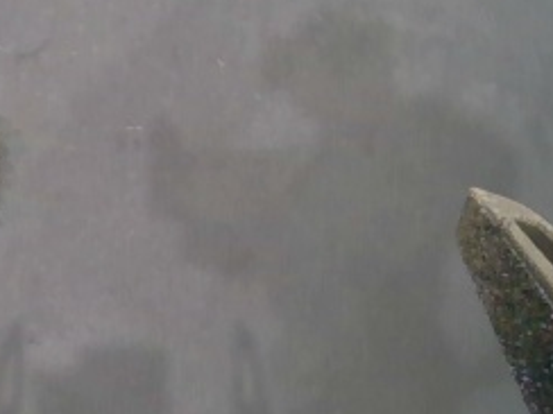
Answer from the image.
Prompt: What's the camera depth reading for the spot at x=57, y=114? (in mm)
Response: 342 millimeters.

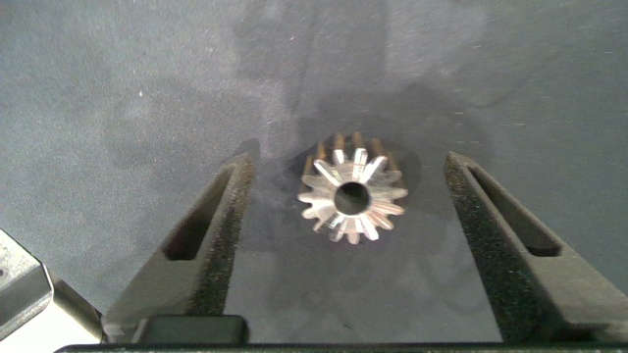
Prompt: What's the camera depth reading for the smaller gear at x=350, y=199? (in mm)
Response: 125 millimeters.

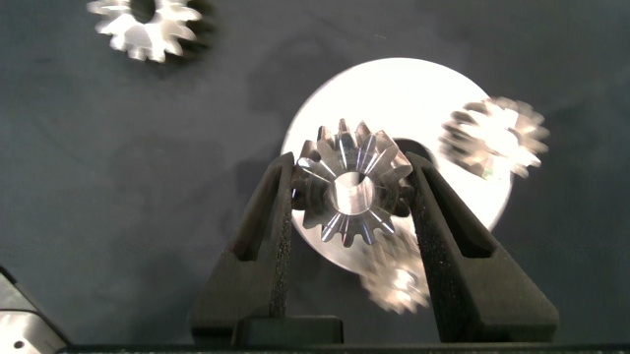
Prompt: What's the camera depth reading for the spot at x=560, y=240? (in mm)
Response: 216 millimeters.

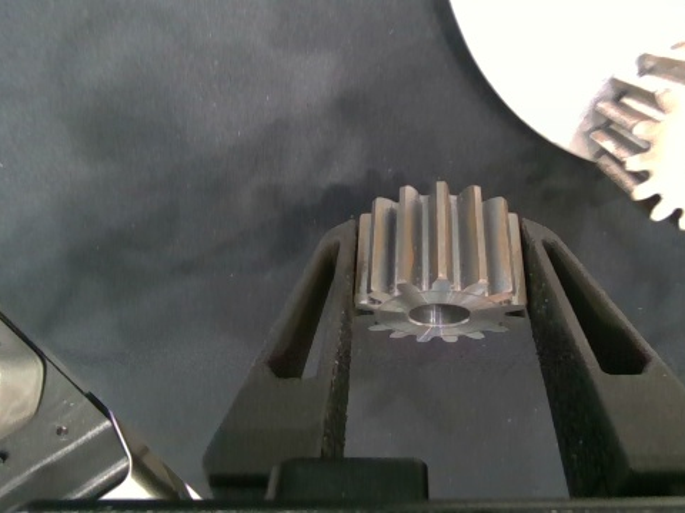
Prompt: What's the camera depth reading for the smaller gear at x=433, y=271? (in mm)
Response: 98 millimeters.

